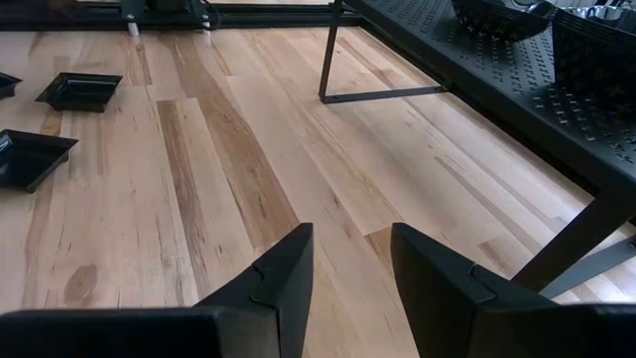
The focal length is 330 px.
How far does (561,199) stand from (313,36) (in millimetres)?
474

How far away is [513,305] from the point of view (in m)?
0.055

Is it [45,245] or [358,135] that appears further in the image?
[358,135]

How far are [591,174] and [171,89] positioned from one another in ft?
1.351

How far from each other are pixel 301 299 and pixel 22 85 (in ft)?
1.477

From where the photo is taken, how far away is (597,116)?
0.180 m

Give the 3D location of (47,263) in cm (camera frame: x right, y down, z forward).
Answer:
(-17.9, 5.6, 22.1)

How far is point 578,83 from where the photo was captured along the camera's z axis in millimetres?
201

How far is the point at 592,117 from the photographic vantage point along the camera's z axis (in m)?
0.178

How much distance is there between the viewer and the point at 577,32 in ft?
0.607

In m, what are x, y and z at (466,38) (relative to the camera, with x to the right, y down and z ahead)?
(0.118, -0.112, 0.258)

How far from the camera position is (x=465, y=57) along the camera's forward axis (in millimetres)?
225

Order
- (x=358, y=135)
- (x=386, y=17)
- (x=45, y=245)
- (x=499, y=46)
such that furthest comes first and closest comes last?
(x=358, y=135)
(x=386, y=17)
(x=499, y=46)
(x=45, y=245)

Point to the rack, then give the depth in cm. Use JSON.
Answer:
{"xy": [492, 85], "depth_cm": 19.4}

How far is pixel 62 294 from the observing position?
20.7 centimetres

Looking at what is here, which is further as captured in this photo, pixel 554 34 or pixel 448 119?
pixel 448 119

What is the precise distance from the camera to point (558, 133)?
0.162 meters

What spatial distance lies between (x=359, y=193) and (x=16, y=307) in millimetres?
252
